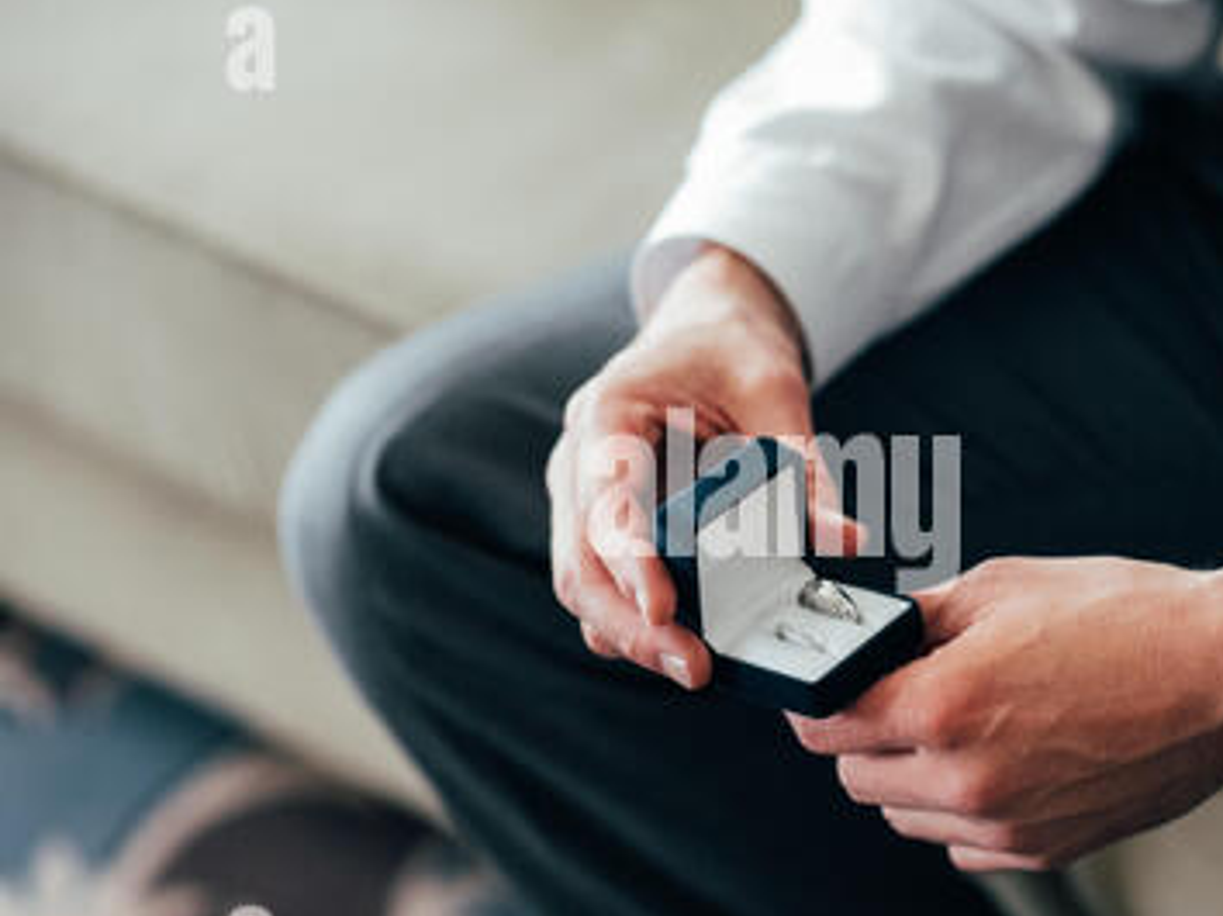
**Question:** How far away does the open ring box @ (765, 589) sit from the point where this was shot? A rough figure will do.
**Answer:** 76 cm

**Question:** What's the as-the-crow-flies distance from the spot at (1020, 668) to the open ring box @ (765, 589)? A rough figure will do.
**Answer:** 7 cm

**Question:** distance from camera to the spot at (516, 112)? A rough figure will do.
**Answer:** 107 cm

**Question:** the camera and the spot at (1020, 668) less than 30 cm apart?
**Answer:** nope

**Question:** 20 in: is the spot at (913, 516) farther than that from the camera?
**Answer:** yep

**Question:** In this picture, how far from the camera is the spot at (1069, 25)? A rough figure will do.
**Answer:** 93 cm

